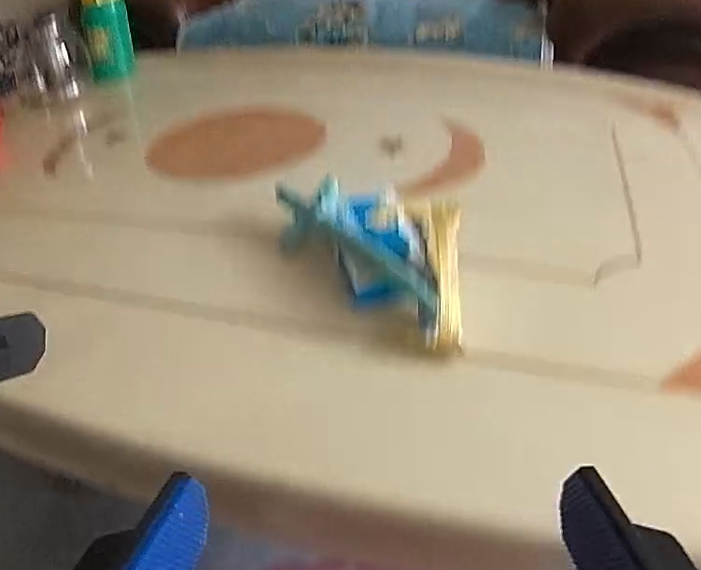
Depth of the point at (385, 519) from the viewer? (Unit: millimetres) 278 mm
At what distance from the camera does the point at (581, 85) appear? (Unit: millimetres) 763 mm
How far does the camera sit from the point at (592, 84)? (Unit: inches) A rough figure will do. 30 in
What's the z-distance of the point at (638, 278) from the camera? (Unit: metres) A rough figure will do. 0.41 m
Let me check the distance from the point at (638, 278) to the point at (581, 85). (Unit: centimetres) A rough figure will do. 47 cm
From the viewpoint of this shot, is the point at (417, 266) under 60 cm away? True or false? true
